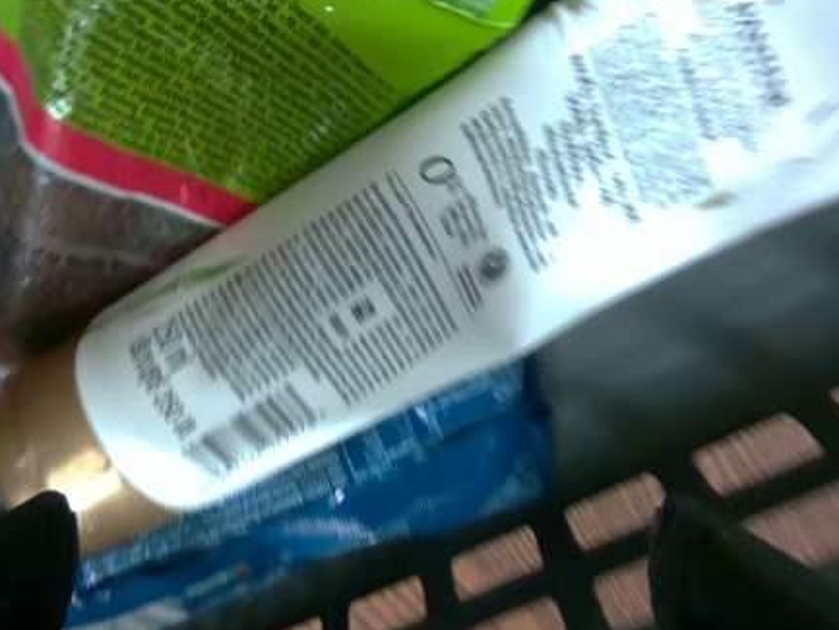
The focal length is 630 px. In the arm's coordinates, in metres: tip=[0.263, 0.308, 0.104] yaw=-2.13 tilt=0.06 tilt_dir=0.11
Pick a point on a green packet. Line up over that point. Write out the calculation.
Green packet: pixel (37, 111)
Spot straight below the gripper: (355, 404)
Error right in the image ~ -0.053 m
Error up in the image ~ 0.056 m
Image right, in the arm's axes = (cos(yaw), sin(yaw)) = (cos(-2.13), sin(-2.13)) = (-0.531, -0.848)
Image up, in the arm's axes = (-sin(yaw), cos(yaw)) = (0.848, -0.531)
Move = error right * image right + error up * image up = -0.053 * (-0.531, -0.848) + 0.056 * (0.848, -0.531) = (0.076, 0.015) m
Goal = tip + move = (0.263, 0.308) + (0.076, 0.015) = (0.339, 0.323) m
Length of the move = sqrt(0.076**2 + 0.015**2) = 0.077 m
Lined up before moving (within 0.02 m)? 0.077 >= 0.02, so no
